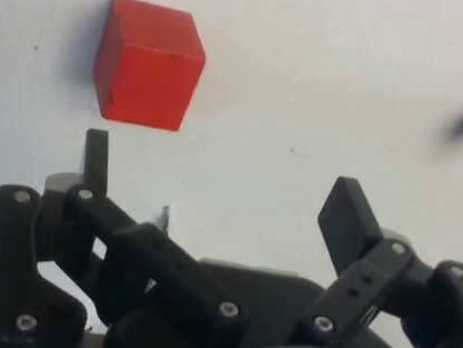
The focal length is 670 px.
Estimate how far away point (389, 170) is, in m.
0.52
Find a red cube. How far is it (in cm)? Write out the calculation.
Location: (148, 65)
Edge pixels: (134, 124), (163, 7)
Size in the image = sqrt((163 - 134)^2 + (124 - 7)^2) = 121 px
Actual size ≈ 6.8 cm
Depth = focal length * actual size / size in the image = 670 * 6.8 / 121 = 37.7 cm
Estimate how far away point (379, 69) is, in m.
0.45
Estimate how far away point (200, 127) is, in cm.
46.6
